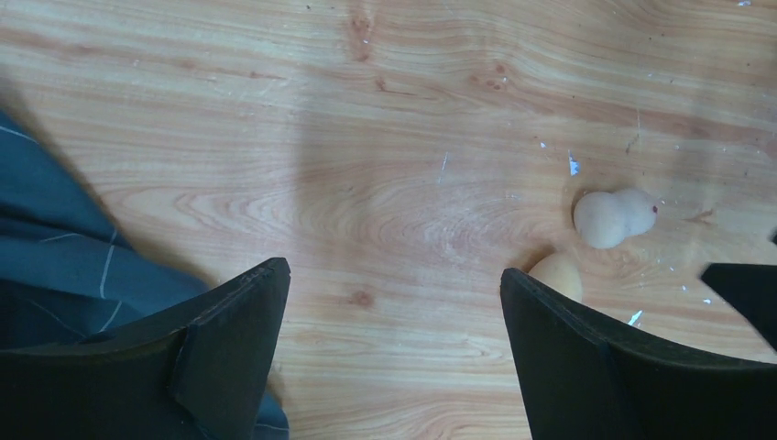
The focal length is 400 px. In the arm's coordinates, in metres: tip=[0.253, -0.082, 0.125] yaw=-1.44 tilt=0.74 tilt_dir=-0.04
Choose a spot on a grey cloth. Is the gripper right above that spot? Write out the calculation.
Grey cloth: at (55, 261)
Spot straight below the gripper: (369, 226)
Offset right in the picture ≈ -0.170 m
Offset up in the picture ≈ -0.013 m
Picture right, in the arm's axes = (cos(yaw), sin(yaw)) = (cos(-1.44), sin(-1.44)) = (0.130, -0.991)
Picture up, in the arm's axes = (-sin(yaw), cos(yaw)) = (0.991, 0.130)
Move = offset right × picture right + offset up × picture up = -0.170 × (0.130, -0.991) + (-0.013) × (0.991, 0.130) = (-0.035, 0.167) m
New position = tip + move = (0.253, -0.082) + (-0.035, 0.167) = (0.218, 0.085) m
Distance to move = √((-0.035)² + 0.167²) = 0.171 m
Lined up (within 0.02 m)? 0.171 ≥ 0.02, so no
